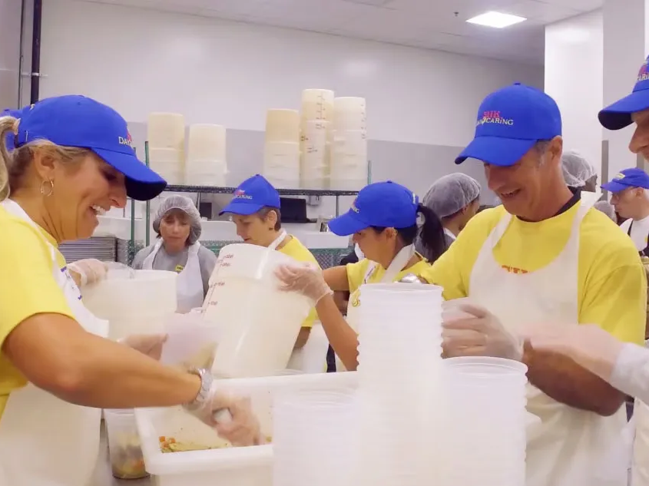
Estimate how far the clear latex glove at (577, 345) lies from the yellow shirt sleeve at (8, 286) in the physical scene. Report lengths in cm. Straight line: 96 cm.
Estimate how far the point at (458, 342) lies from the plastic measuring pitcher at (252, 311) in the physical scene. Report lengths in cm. Straight line: 60 cm.
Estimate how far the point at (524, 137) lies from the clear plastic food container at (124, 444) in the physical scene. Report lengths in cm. Straight line: 107 cm.
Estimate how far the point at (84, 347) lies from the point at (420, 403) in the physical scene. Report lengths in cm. Straight line: 54 cm.
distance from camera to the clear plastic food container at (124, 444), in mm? Depth: 1776 mm.
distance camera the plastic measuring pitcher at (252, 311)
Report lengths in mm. Looks like 2045 mm.
